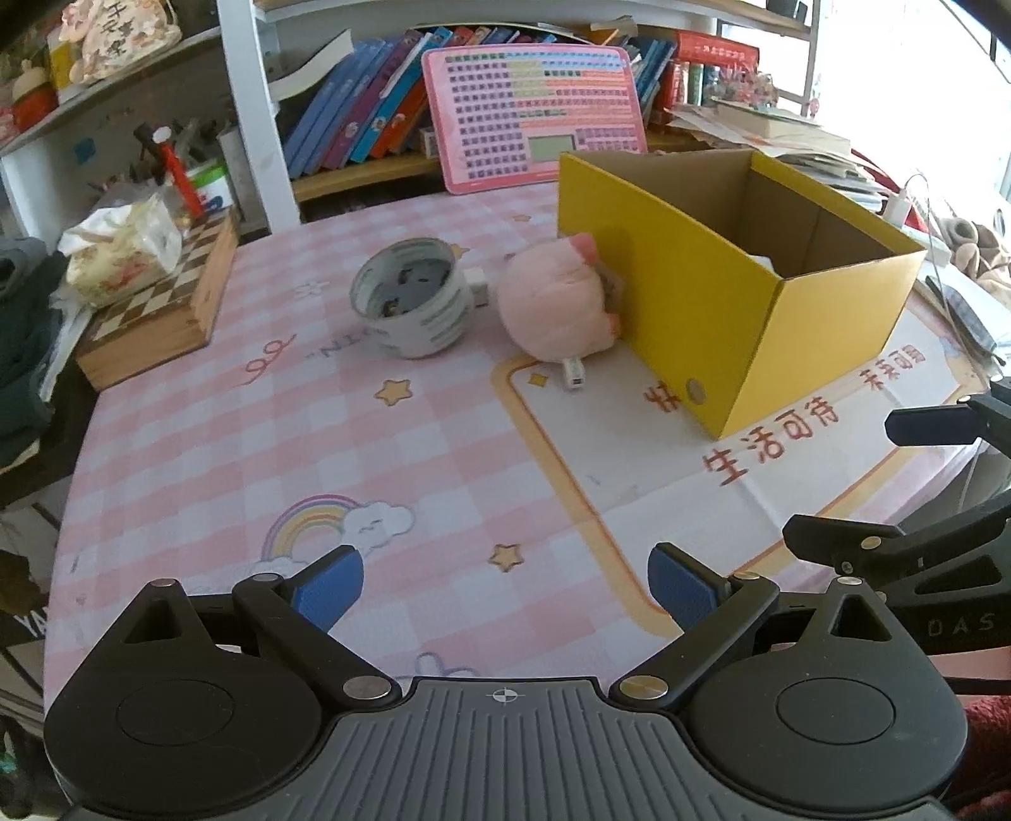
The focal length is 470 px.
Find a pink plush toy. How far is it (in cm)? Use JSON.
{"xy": [556, 304], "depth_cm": 28.4}
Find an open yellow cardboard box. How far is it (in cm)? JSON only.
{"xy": [708, 310], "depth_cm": 24.6}
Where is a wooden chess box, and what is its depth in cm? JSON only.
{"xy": [164, 304], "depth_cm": 33.7}
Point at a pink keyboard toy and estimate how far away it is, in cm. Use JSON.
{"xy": [534, 114], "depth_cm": 53.9}
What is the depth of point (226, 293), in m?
0.430
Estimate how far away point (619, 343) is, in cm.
34.3
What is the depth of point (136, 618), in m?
0.066
